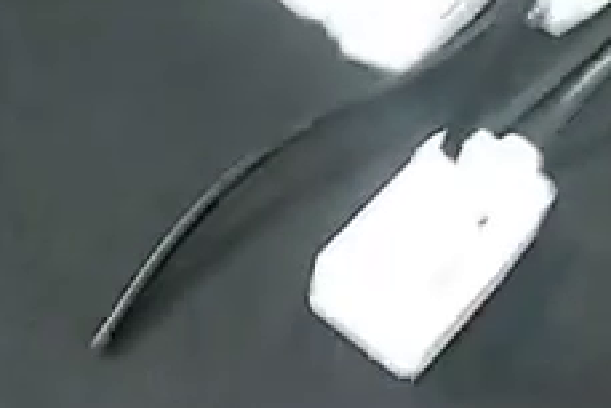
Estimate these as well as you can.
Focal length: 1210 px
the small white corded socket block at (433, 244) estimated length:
6.0 cm
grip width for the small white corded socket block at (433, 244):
3.1 cm
